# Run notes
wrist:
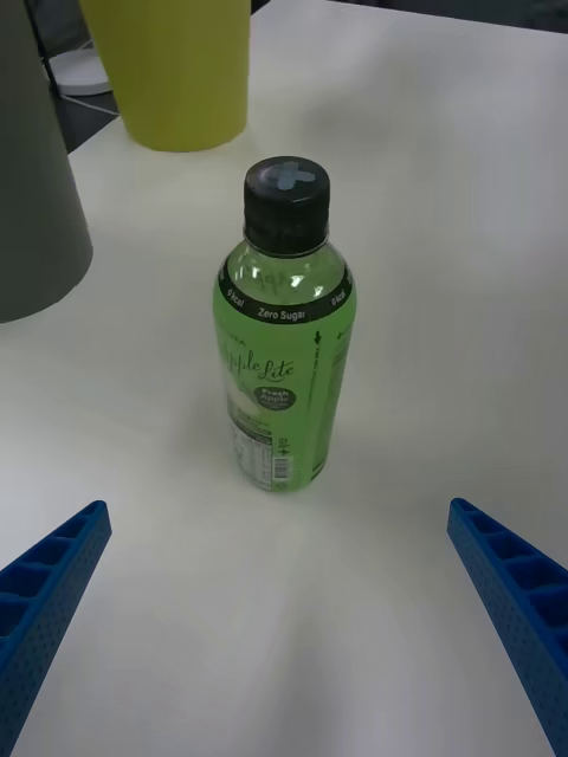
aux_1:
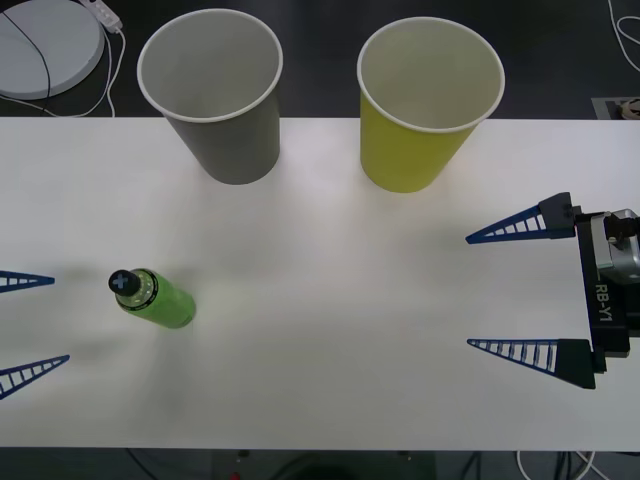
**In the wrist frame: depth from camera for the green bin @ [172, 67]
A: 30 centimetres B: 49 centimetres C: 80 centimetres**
B

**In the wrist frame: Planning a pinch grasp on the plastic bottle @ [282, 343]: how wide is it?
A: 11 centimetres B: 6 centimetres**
B

